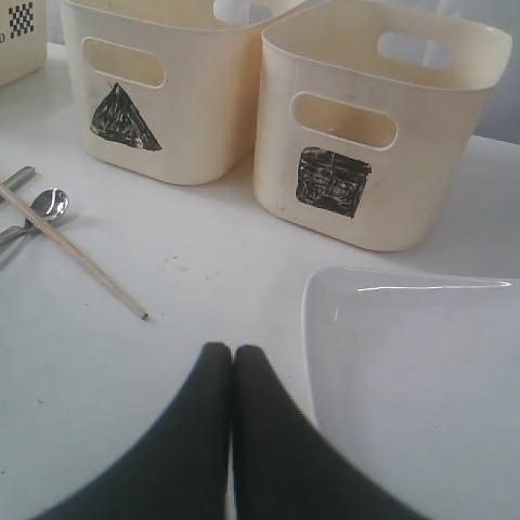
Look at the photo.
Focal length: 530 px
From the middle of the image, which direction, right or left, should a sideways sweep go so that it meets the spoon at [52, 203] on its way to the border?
left

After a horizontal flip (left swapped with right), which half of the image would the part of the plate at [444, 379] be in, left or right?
left

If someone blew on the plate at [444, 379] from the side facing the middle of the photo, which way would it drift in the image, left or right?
right

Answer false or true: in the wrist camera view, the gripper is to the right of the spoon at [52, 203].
true

